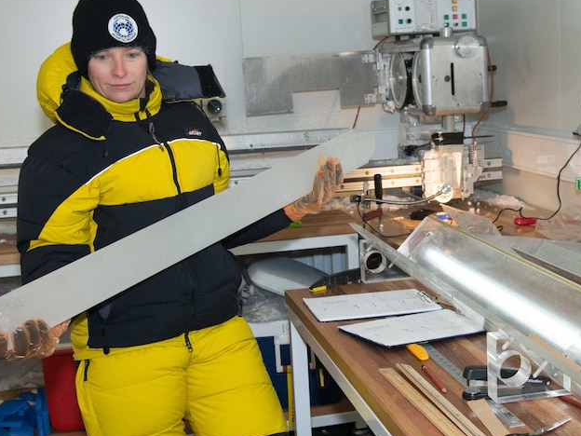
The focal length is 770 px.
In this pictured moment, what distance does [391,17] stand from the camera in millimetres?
3078

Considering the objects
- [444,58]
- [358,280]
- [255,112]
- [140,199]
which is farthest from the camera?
[255,112]

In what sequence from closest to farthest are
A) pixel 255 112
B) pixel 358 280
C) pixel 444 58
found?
pixel 358 280 → pixel 444 58 → pixel 255 112

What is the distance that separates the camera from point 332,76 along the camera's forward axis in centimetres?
334

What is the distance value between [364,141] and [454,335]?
66cm

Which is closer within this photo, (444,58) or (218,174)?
(218,174)

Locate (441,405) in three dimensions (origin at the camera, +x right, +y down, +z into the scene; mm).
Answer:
(273, 339, 1407)

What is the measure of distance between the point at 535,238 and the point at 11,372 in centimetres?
207

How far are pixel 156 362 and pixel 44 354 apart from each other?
0.29m

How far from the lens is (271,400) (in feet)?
6.72

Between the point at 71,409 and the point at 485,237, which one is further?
the point at 71,409

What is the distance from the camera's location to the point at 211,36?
3.32m

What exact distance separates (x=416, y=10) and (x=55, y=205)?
5.98ft

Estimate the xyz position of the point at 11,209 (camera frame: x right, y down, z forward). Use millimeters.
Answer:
(-1006, -32, 2749)

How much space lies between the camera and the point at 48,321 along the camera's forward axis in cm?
172

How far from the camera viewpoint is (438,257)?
1907 mm

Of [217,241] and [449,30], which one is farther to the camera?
[449,30]

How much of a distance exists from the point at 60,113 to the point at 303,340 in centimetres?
94

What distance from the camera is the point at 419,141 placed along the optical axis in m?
3.12

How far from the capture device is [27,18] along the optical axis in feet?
10.4

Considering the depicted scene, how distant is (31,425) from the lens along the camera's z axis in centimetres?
283

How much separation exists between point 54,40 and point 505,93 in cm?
188

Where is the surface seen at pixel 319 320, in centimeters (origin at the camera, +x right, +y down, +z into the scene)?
(7, 26, 194)
